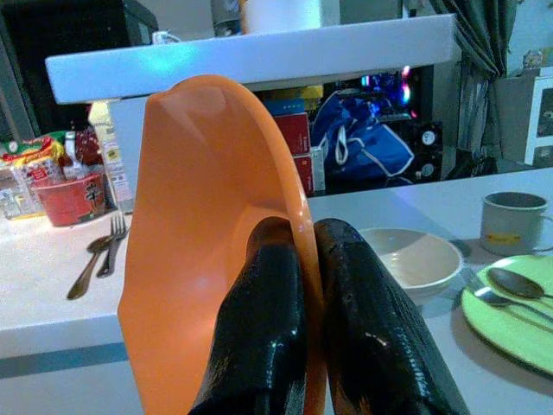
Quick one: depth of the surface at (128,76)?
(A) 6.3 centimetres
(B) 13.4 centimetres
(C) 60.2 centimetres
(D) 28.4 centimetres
D

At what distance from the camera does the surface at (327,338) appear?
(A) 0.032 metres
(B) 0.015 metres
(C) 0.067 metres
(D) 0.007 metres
C

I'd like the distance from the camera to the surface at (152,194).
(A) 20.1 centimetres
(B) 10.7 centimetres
A

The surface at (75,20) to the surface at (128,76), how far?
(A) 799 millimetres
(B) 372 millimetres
A

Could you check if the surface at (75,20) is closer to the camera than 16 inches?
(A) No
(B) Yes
A

